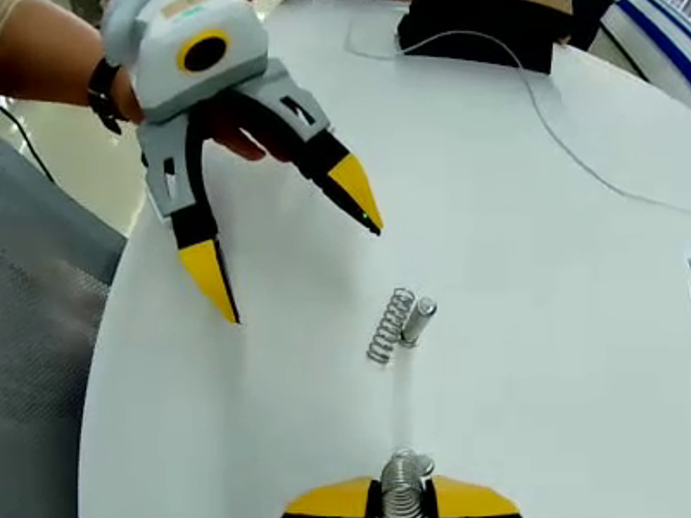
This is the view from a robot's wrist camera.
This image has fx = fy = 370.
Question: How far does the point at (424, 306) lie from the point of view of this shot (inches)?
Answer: 7.6 inches

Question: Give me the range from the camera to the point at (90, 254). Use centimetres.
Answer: 25.9 centimetres

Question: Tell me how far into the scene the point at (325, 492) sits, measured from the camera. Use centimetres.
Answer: 8.5 centimetres

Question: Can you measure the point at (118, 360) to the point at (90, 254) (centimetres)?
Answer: 9.6 centimetres

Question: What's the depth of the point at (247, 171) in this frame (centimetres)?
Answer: 31.4 centimetres

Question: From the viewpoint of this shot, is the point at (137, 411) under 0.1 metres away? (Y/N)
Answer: N

